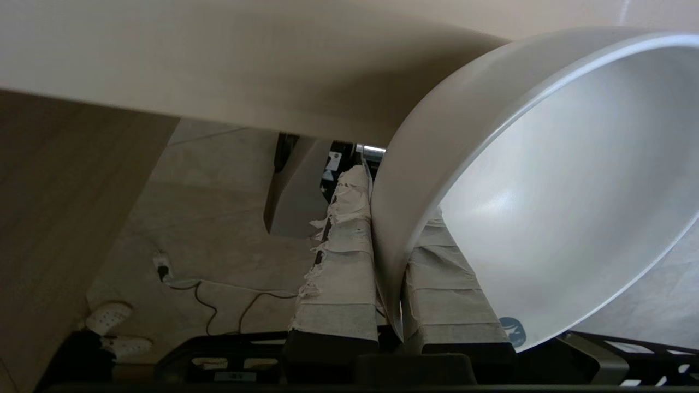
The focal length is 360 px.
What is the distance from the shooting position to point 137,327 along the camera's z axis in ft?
5.658

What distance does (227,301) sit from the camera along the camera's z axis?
167.4 cm

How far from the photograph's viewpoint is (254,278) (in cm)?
158.4

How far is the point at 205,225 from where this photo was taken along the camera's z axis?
1.349 m

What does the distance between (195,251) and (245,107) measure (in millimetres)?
1433

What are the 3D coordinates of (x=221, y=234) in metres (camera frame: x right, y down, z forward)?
(-0.501, 0.130, 1.392)

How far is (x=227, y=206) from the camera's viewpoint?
1.304m

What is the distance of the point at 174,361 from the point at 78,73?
1.026ft

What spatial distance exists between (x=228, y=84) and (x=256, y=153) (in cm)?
107.8

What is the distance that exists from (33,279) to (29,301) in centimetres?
2.2

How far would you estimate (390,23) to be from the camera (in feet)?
0.422

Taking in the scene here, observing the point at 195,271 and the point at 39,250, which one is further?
the point at 195,271

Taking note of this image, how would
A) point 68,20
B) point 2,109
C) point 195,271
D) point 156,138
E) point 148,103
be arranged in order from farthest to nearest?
point 195,271, point 156,138, point 2,109, point 148,103, point 68,20

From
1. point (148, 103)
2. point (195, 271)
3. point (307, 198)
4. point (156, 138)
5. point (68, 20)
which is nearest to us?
point (68, 20)

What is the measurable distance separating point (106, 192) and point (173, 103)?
43.1 centimetres

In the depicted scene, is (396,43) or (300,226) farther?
(300,226)

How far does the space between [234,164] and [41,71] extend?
111.0 cm

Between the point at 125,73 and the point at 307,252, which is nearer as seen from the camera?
the point at 125,73

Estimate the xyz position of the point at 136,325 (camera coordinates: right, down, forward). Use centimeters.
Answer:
(-103.5, 59.9, 170.4)

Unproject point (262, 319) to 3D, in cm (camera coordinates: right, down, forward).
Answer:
(-44.5, 60.0, 180.8)

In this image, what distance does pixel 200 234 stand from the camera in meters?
1.379

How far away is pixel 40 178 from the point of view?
31.5 cm

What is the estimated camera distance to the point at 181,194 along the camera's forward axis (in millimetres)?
1248
